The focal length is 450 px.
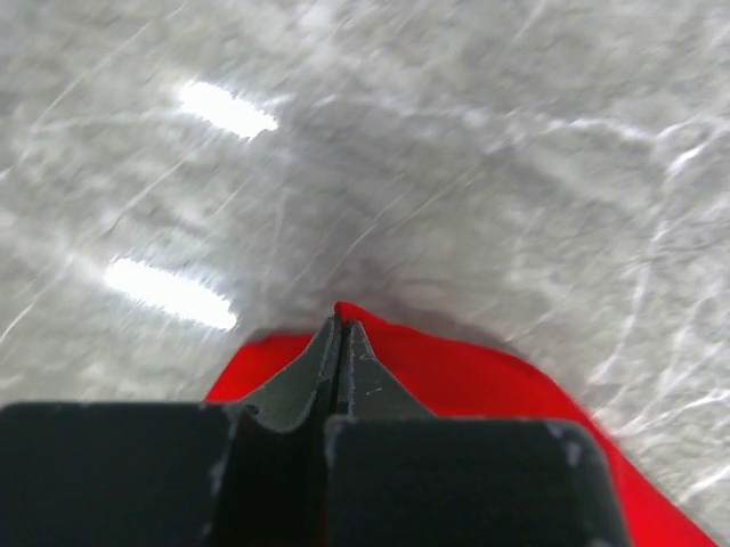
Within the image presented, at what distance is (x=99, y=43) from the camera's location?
0.153 metres

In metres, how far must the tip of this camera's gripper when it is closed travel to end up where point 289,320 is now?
0.048

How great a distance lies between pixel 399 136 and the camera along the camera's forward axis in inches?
6.94

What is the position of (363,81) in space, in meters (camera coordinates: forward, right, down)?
(0.169, 0.000, -0.074)

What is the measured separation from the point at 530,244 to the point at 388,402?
14.0 cm

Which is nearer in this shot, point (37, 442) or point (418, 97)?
point (37, 442)

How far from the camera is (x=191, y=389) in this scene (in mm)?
191

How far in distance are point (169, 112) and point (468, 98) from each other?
0.374 feet

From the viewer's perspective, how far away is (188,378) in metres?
0.189

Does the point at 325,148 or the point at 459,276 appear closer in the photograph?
the point at 325,148

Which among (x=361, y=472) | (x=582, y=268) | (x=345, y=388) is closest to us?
(x=361, y=472)

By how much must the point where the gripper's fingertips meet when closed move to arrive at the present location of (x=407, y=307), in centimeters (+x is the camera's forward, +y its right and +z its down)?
(4.7, 2.5, -0.4)

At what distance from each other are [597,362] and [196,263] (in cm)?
19.3

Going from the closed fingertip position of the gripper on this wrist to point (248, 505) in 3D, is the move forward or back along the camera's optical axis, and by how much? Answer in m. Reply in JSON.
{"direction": "back", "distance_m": 0.105}

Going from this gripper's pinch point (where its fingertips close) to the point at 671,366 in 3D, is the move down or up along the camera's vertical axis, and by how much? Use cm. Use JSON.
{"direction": "down", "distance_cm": 2.9}

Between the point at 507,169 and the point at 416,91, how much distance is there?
0.050 metres

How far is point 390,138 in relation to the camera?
0.577ft

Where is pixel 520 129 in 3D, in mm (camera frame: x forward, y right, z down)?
(183, 65, -61)

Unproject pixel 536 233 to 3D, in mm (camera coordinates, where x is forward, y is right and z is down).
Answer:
(196, 76, -19)

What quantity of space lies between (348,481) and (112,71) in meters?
0.175

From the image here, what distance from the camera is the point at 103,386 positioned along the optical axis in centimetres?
18.5

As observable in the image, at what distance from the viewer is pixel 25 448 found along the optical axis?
3.2 cm

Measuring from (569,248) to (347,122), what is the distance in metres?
0.113

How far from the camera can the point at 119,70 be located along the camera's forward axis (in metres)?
0.156

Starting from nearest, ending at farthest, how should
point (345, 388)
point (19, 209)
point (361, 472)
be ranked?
point (361, 472) → point (345, 388) → point (19, 209)

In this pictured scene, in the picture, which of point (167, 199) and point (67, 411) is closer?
point (67, 411)

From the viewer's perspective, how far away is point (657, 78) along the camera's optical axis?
0.186 metres
